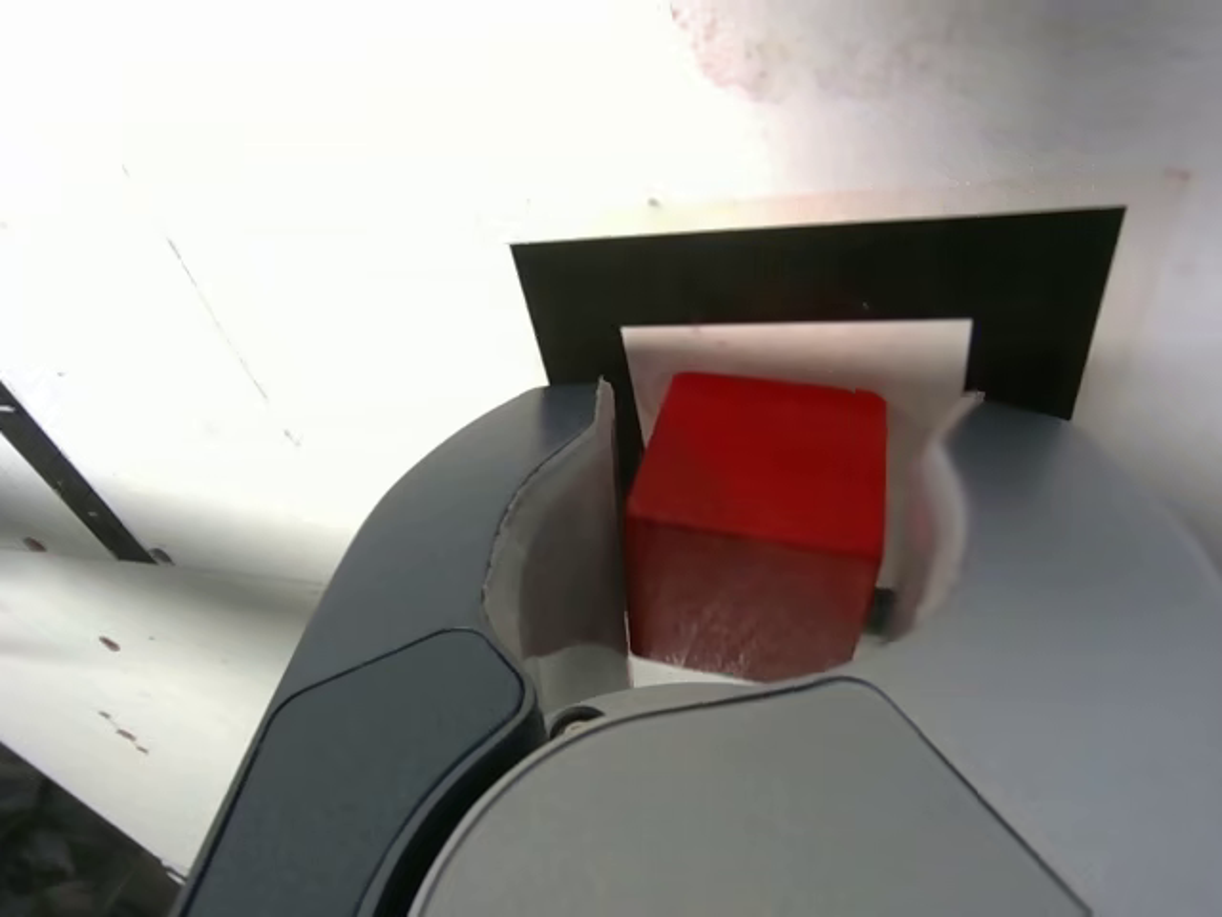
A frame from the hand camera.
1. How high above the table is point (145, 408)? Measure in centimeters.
0.0
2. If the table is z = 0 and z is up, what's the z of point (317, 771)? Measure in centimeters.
9.7
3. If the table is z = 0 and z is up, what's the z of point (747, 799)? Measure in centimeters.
9.4
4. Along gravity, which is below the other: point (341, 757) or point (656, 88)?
point (656, 88)
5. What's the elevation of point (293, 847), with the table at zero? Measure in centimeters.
10.4
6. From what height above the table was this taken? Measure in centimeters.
11.9
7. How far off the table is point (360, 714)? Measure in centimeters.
9.1
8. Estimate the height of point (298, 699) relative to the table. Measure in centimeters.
9.1
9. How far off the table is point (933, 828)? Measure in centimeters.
9.3
